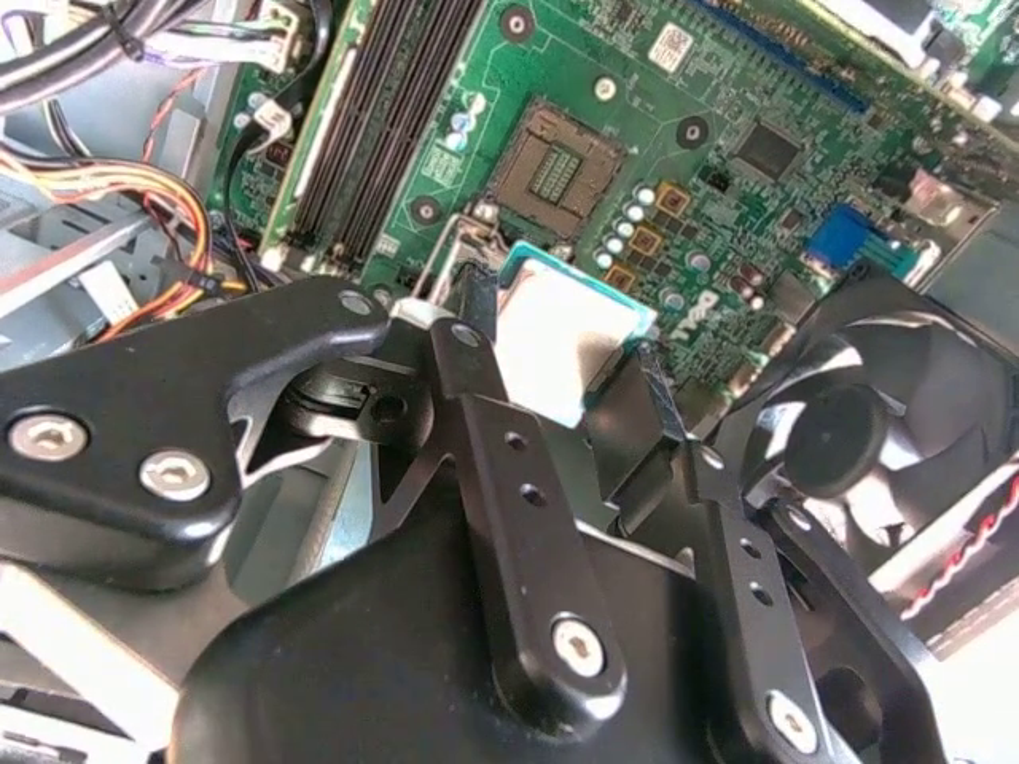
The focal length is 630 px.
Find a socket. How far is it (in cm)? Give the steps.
Position in the image: (556, 164)
Edge pixels: (528, 219), (581, 124)
Apparent size = sqrt((581 - 528)^2 + (219 - 124)^2) = 109 px
Actual size ≈ 4.0 cm
Distance from the camera = focal length * actual size / apparent size = 630 * 4.0 / 109 = 23.1 cm
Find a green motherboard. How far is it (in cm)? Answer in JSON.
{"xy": [765, 96], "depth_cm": 23.0}
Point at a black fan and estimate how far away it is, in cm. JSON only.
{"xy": [860, 432], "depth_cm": 17.8}
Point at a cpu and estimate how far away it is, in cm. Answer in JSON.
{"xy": [561, 327], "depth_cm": 14.8}
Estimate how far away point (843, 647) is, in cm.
10.0
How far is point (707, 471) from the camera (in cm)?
11.6
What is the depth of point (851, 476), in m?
0.175
